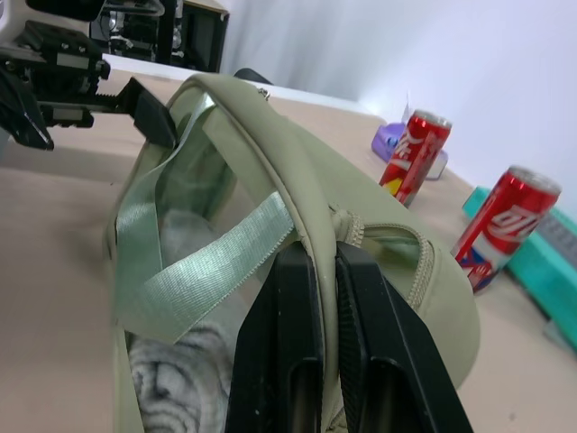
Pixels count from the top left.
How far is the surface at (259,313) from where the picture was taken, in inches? 2.7 in.
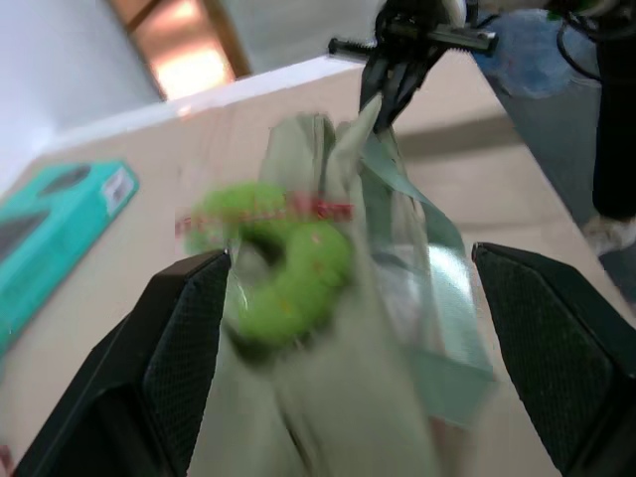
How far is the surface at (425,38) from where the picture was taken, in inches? 10.4 in.
